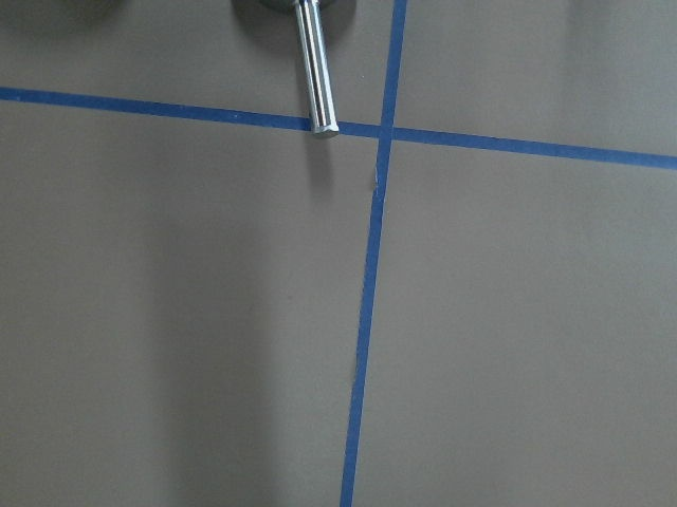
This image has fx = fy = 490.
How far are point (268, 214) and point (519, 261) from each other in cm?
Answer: 20.5
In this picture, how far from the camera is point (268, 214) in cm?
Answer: 38.7
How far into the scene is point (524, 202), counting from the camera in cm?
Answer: 39.1
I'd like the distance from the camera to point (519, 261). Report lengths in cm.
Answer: 39.4
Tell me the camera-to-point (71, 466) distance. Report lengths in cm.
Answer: 39.5
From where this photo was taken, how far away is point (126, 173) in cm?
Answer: 38.3
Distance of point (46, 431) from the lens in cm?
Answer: 39.3
